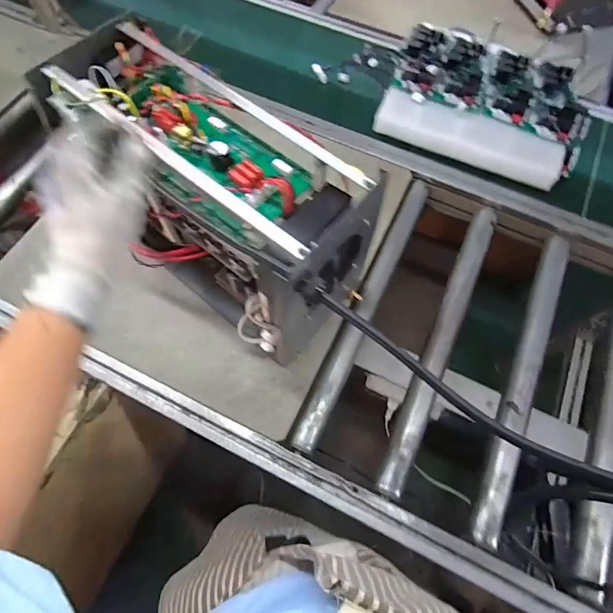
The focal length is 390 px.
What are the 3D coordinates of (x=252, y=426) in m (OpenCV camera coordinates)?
(-0.085, 0.187, 0.603)

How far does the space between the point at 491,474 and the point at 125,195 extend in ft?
2.061

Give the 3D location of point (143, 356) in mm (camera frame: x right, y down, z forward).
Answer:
(-266, 82, 635)

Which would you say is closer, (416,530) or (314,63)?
(416,530)

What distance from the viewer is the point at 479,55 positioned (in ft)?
2.789

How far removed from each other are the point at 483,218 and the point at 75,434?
83.2cm

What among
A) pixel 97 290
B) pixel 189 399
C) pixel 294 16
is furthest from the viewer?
pixel 294 16

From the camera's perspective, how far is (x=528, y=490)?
83.3cm

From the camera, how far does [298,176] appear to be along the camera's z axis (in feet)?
1.603

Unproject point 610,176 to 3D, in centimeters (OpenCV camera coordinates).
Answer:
(72.1, -30.9, 91.9)

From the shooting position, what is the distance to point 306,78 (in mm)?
878

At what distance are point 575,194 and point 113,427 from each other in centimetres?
106.6

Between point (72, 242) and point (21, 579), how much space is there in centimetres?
21.2

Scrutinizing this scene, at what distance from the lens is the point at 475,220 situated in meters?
0.798

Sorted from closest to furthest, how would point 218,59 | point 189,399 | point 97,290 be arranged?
1. point 97,290
2. point 189,399
3. point 218,59

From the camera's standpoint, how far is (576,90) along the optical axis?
871 millimetres

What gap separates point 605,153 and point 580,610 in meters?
0.924

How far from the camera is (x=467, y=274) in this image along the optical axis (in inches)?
28.77

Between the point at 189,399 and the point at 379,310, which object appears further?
the point at 379,310

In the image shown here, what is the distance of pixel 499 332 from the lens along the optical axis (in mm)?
1118

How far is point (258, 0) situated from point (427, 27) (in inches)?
20.89

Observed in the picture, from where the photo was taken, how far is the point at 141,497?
3.050ft
